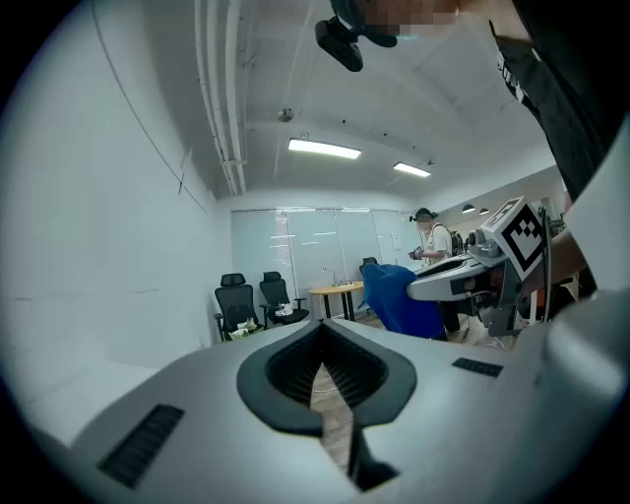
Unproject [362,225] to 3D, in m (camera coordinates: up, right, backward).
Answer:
(0.627, 1.022, -3.327)

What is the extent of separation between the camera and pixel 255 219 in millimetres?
2555

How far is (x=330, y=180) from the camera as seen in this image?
3147 millimetres

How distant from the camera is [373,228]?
11.232 ft

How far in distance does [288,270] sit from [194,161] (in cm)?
219.6

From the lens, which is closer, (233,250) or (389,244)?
(233,250)

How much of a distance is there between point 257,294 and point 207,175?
209.6 centimetres

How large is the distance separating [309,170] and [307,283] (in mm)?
2381

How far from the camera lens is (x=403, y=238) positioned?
3.738 meters

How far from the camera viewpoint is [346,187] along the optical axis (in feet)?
10.766

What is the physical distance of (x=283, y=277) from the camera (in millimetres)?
2647

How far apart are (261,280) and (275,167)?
199.1 cm

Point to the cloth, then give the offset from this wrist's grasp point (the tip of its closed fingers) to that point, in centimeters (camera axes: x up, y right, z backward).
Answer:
[404,301], offset (-1.4, 11.0, -7.3)

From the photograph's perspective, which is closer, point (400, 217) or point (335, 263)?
point (335, 263)

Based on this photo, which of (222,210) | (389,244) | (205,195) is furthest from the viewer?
(389,244)

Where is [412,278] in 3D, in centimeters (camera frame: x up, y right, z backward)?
(-3.5, 13.1, -18.5)

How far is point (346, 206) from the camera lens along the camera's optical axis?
323.5 cm

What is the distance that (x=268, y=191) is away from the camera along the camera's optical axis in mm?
2667
